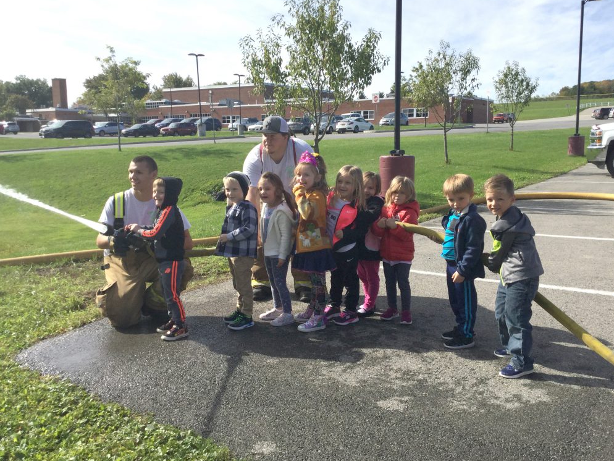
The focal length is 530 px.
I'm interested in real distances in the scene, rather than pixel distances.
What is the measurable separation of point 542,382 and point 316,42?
8426 mm

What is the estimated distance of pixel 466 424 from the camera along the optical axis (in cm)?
315

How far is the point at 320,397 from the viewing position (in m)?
3.51

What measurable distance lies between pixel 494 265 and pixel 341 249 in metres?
1.44

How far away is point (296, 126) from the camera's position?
38.4 meters

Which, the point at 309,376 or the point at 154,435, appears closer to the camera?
the point at 154,435

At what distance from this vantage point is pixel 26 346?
4.51m

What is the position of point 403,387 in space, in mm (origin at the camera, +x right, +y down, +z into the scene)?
(669, 1083, 3644)

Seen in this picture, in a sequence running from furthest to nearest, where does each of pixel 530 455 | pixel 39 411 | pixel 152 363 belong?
pixel 152 363
pixel 39 411
pixel 530 455

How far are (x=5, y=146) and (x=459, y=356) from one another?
117ft

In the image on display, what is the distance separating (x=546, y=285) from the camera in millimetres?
5825

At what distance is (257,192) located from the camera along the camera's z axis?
5.58 meters

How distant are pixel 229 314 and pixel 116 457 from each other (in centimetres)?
243

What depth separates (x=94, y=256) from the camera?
767 centimetres

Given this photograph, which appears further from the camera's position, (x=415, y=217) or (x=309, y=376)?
(x=415, y=217)

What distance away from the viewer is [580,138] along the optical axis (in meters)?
23.2

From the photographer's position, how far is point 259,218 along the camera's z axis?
5623 mm

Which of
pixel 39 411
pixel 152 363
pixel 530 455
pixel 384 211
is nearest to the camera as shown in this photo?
pixel 530 455

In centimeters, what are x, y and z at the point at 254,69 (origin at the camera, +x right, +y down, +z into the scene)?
(-107, -328, 1072)

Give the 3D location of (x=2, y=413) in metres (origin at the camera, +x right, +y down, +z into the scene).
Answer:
(-1.92, 1.15, 3.32)

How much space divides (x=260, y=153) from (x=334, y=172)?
43.8 feet

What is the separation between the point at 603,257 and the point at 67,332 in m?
6.49

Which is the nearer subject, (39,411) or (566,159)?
(39,411)
